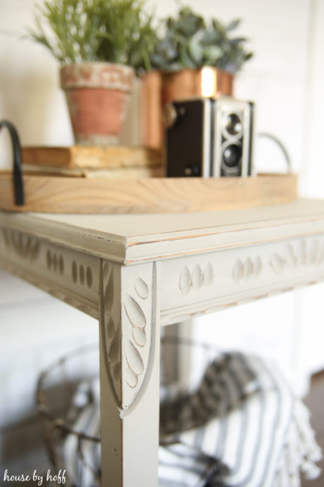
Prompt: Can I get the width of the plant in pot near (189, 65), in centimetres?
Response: About 14.7 centimetres, judging by the image.

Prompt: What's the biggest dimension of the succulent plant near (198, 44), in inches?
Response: 6.0 inches, roughly.

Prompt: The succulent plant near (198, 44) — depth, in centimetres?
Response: I'd say 103.4 centimetres.

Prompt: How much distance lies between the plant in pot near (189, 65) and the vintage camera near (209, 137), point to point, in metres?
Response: It comes to 0.182 metres.

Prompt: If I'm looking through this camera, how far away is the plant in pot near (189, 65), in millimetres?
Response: About 1049 millimetres from the camera.

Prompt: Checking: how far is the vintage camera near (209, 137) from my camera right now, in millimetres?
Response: Maybe 928 millimetres.

